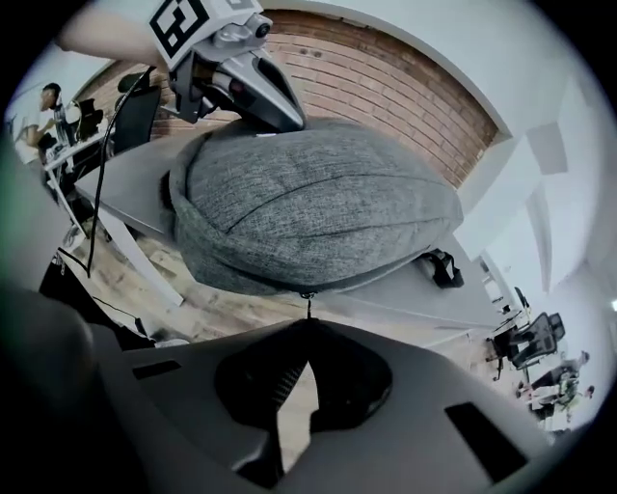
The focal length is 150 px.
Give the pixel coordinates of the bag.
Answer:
(318, 202)

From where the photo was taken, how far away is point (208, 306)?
0.69m

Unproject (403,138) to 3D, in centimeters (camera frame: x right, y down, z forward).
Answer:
(48.4, -56.2, 56.3)

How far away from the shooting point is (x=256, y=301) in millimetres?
798

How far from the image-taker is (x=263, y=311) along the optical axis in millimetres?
782

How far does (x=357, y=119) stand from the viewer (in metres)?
0.55

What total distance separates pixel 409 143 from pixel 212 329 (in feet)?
4.66

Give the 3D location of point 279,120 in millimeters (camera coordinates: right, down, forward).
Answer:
(-29, -126, 115)

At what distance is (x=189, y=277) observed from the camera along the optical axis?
723 mm

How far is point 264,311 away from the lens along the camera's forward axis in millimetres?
783

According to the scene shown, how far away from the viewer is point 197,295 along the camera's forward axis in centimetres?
69.1

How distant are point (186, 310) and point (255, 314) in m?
0.40

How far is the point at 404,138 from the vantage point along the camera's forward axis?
56.1cm
